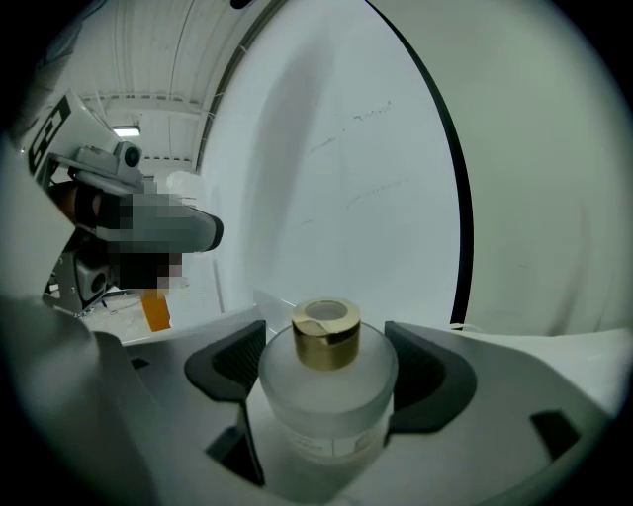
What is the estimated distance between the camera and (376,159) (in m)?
0.121

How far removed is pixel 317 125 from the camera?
16.3 cm

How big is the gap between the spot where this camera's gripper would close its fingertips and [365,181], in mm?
133

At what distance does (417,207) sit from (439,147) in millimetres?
51

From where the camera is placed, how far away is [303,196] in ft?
0.639

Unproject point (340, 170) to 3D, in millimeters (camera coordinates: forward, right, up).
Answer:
(150, 22, 88)

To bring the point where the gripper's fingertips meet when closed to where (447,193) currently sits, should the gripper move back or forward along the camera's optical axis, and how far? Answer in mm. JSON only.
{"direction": "back", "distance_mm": 21}

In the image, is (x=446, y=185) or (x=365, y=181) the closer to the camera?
(x=446, y=185)

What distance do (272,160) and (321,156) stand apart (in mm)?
136

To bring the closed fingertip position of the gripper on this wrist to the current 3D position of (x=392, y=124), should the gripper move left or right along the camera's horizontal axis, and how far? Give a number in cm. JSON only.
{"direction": "right", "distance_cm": 7.2}

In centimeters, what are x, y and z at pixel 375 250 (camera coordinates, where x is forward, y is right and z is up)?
(13.3, 5.1, 0.1)

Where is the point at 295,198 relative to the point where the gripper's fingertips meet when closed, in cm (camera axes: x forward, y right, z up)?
(10.1, -2.9, 13.1)

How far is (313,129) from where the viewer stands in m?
0.170

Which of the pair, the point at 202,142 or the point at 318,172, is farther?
the point at 202,142

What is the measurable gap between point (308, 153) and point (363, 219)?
124mm

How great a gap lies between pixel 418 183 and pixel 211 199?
114.5 cm

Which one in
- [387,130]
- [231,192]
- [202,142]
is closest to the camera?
[387,130]

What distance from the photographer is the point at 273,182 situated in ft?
0.815

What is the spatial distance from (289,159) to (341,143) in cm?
10.1

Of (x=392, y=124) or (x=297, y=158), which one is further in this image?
(x=297, y=158)

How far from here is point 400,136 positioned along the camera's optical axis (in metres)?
0.102

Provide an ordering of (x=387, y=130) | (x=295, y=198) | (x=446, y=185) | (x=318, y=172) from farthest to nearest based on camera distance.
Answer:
(x=295, y=198) → (x=318, y=172) → (x=387, y=130) → (x=446, y=185)

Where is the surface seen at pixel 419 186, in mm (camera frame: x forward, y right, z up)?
(99, 78, 52)

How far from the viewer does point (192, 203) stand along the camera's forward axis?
688 mm

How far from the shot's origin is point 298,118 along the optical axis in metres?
0.188

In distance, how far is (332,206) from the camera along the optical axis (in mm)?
162
